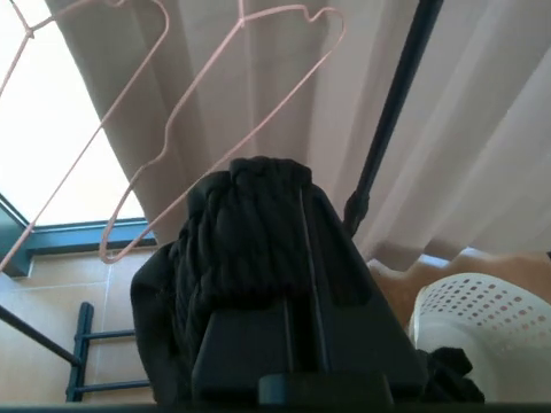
Work out whether pixel (88, 302) or pixel (511, 204) is the more distant one.
A. pixel (88, 302)
B. pixel (511, 204)
=> A
Work out whether pixel (358, 71) or pixel (464, 275) is the more distant one.
A. pixel (358, 71)
B. pixel (464, 275)
=> B
Work out whether pixel (542, 341) or pixel (319, 25) is the more distant one.
A. pixel (542, 341)
B. pixel (319, 25)
=> A
Looking at this photo, what's the depth of pixel (240, 60)?
A. 621 mm
B. 176 mm
C. 331 mm
=> A
